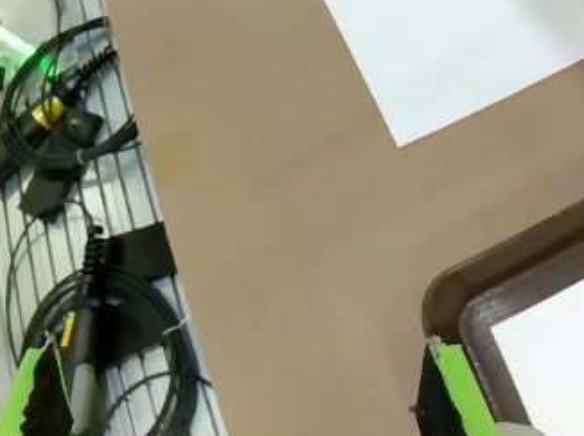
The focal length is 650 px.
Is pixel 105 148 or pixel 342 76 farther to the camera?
pixel 105 148

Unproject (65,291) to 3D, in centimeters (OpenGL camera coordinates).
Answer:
(-25.9, -8.8, -71.5)

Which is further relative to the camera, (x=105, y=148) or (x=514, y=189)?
(x=105, y=148)

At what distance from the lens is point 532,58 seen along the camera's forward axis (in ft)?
1.556

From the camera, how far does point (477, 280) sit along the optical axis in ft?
1.374

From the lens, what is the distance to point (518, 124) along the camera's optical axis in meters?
0.464

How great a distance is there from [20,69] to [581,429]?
795mm

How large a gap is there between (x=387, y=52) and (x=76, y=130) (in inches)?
17.35

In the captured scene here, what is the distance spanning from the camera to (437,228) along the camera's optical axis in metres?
0.461

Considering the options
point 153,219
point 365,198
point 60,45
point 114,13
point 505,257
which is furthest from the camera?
point 60,45

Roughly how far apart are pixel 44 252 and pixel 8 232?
0.075 meters

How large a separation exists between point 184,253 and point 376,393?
194 millimetres

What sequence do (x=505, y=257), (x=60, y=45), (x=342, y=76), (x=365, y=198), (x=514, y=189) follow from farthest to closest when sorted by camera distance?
(x=60, y=45) > (x=342, y=76) > (x=365, y=198) > (x=514, y=189) > (x=505, y=257)

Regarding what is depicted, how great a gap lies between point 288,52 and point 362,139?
0.368 ft

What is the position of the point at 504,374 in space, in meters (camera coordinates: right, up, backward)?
(0.140, -0.104, -0.407)

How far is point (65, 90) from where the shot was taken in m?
0.822

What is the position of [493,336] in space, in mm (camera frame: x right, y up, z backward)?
(135, -80, -417)

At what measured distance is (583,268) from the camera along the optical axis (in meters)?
0.410

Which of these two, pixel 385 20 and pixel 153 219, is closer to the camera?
pixel 385 20

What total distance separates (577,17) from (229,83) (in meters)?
0.305

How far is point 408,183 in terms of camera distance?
48.0cm

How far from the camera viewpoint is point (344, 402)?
0.444 metres

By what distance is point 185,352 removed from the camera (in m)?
0.647
